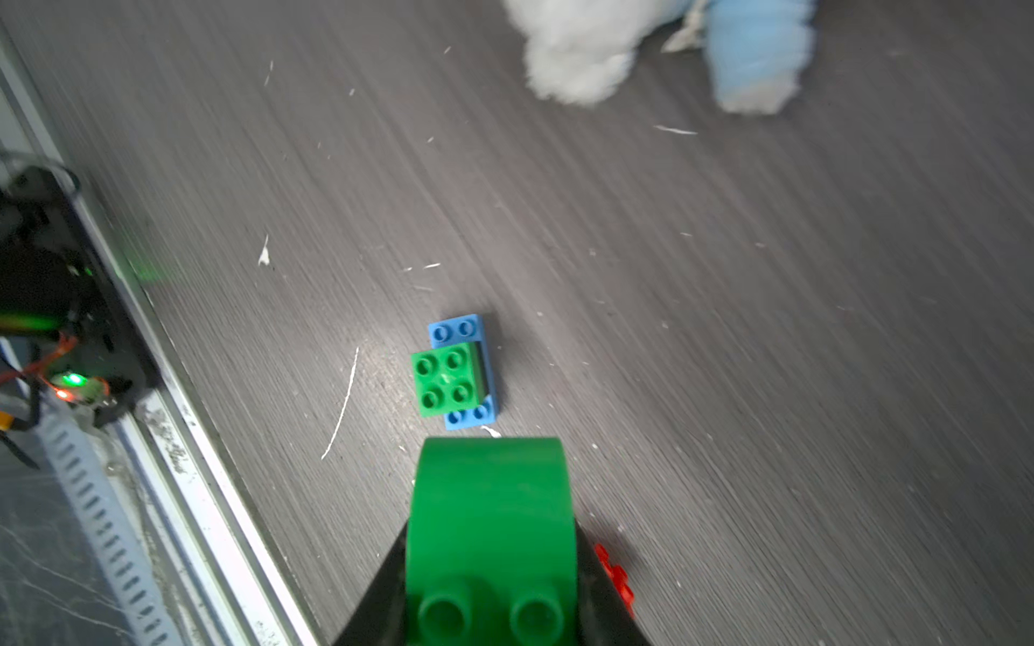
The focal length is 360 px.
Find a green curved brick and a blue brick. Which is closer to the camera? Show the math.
Green curved brick: pixel (490, 543), depth: about 6.7 cm
Blue brick: pixel (465, 328), depth: about 22.7 cm
Comparison: 6.7 < 22.7
Closer: green curved brick
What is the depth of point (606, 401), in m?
0.23
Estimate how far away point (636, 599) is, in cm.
22.4
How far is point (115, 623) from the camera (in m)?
0.28
